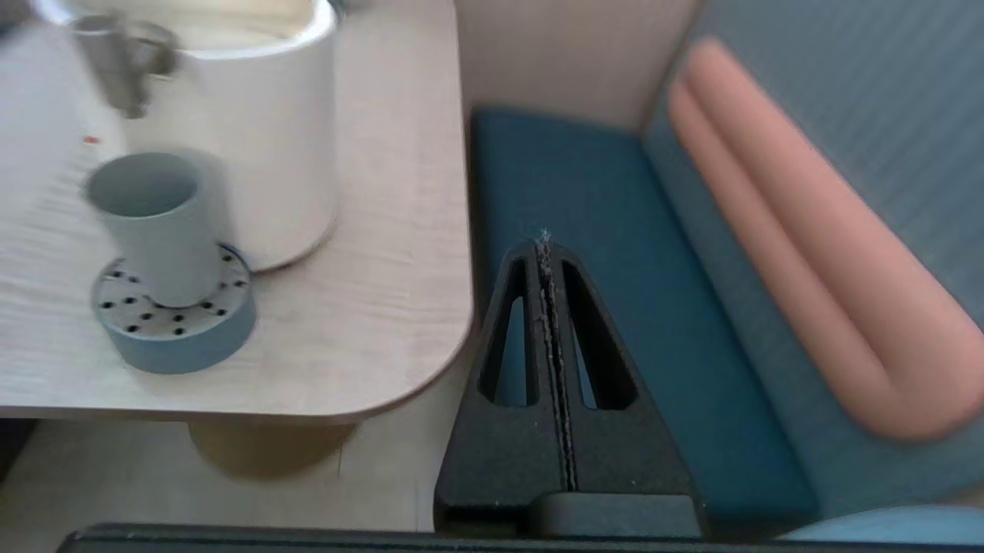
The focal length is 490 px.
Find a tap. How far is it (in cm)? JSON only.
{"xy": [124, 56], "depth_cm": 30.0}
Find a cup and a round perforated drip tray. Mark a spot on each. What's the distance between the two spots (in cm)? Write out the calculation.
Cup: pixel (141, 193), depth ≈ 38.5 cm
Round perforated drip tray: pixel (172, 340), depth ≈ 39.8 cm
Difference across the image ≈ 11.9 cm
Depth difference = 39.8 - 38.5 = 1.3 cm
Straight-line distance = √(difference across the image² + depth difference²) = √(11.9² + 1.3²) = 12.0 cm
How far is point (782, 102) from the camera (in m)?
0.959
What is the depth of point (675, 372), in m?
0.929
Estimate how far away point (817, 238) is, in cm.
81.9
